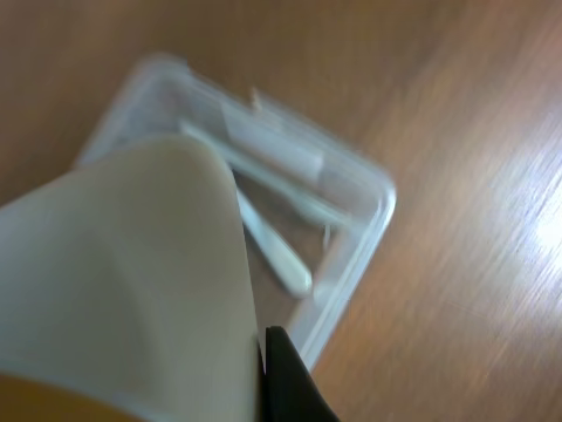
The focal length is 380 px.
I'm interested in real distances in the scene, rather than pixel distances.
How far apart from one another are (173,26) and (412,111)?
0.235 meters

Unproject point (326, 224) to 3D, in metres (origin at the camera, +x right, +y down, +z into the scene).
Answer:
(0.038, 0.012, 0.328)

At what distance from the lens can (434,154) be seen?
33.2cm

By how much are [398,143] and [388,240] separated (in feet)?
0.278

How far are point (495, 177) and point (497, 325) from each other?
12.2cm

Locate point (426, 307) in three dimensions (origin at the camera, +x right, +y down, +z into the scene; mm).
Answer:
(119, 79, 317)

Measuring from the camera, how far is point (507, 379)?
1.012 feet

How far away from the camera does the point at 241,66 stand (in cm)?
34.9

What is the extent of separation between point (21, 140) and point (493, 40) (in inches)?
17.45

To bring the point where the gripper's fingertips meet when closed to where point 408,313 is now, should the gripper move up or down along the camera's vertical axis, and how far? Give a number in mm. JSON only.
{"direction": "down", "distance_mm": 50}

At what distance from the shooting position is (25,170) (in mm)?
346

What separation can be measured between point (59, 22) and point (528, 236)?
1.550 feet

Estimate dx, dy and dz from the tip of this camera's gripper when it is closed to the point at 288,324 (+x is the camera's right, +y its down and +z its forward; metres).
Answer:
(0.012, 0.061, 0.225)

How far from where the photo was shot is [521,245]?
320 millimetres

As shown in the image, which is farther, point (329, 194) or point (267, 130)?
point (329, 194)

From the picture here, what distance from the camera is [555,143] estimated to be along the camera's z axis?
1.079 feet

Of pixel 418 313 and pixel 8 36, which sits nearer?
pixel 418 313

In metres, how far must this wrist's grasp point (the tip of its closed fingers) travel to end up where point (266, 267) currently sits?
0.231

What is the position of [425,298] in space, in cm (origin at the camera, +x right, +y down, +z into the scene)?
(11.9, 7.2, 31.8)

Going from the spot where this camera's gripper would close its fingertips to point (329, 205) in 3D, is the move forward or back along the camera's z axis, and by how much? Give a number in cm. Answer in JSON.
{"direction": "forward", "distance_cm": 23.5}

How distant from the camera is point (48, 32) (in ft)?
1.187

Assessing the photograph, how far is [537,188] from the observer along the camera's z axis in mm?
325

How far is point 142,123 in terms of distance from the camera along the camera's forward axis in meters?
0.270

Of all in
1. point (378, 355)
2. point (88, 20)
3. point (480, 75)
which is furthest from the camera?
point (88, 20)

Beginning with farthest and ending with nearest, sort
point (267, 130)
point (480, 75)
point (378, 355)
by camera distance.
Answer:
point (480, 75) > point (378, 355) > point (267, 130)

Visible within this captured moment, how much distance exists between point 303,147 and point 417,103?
5.72 inches
